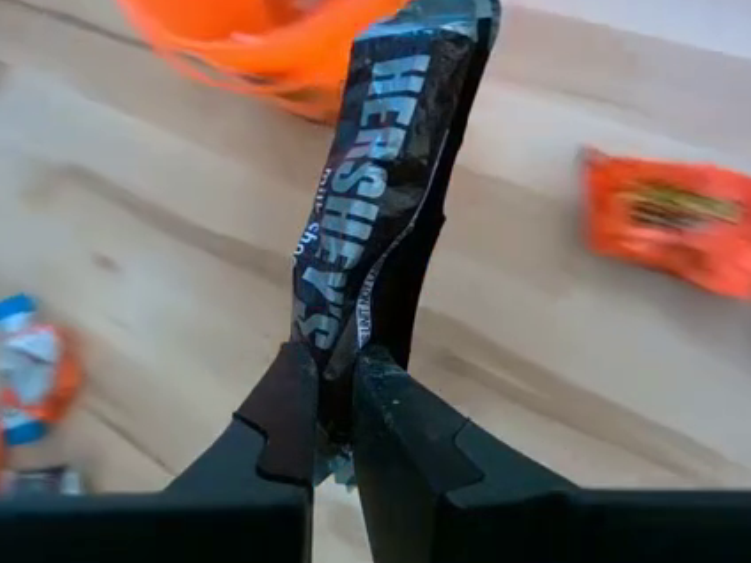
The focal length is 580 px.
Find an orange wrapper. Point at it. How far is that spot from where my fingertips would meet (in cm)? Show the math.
Where the fingertips would meet: pixel (349, 379), depth ~ 10.9 cm
Orange wrapper: pixel (684, 220), depth ~ 23.6 cm
Ahead = object depth - fingertip depth = 23.6 - 10.9 = 12.7 cm
Right of the fingertips ~ 15.1 cm
Down from the fingertips ~ -4.4 cm
Distance = sqrt(ahead**2 + right**2 + down**2) = sqrt(12.7**2 + 15.1**2 + (-4.4)**2) = 20.2 cm
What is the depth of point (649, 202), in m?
0.24
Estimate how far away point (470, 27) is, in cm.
9.9
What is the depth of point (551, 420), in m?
0.26
